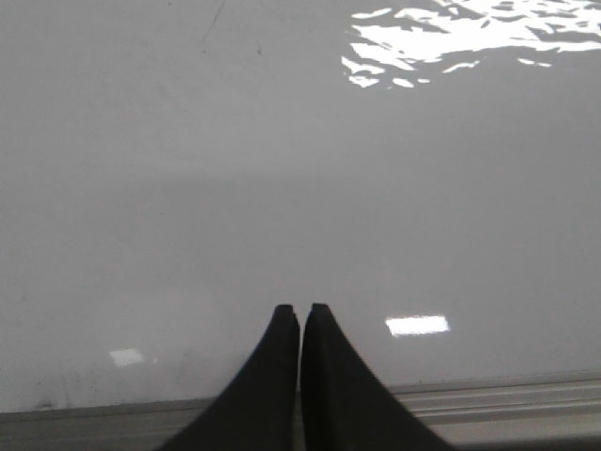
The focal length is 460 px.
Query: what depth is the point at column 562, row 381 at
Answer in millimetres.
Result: Estimated at 133 mm.
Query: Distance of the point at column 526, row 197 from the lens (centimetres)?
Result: I'd say 15.8 cm.
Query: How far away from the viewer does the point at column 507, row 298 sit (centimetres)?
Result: 15.1 cm or so.
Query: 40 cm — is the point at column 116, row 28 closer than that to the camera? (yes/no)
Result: Yes.
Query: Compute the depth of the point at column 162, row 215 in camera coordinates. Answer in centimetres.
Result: Its depth is about 17.0 cm.
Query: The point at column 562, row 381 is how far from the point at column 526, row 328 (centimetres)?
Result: About 1.8 cm.
